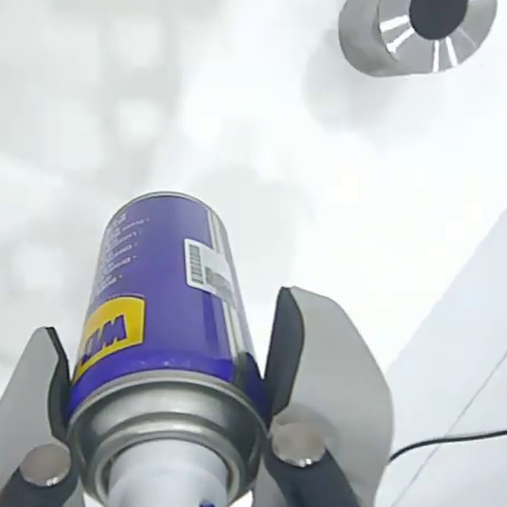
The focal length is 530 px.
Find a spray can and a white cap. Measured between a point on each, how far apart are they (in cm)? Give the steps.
Spray can: pixel (165, 406), depth ≈ 9.5 cm
White cap: pixel (160, 490), depth ≈ 9.1 cm
Offset in the image plane ≈ 1.3 cm
Depth offset = 9.5 − 9.1 = 0.4 cm
Distance = √(offset in the image plane² + depth offset²) = √(1.3² + 0.4²) = 1.4 cm
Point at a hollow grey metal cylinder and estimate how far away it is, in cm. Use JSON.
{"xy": [422, 14], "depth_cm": 16.1}
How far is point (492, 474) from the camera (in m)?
1.02
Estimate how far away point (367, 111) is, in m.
0.22
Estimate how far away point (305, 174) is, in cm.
23.3
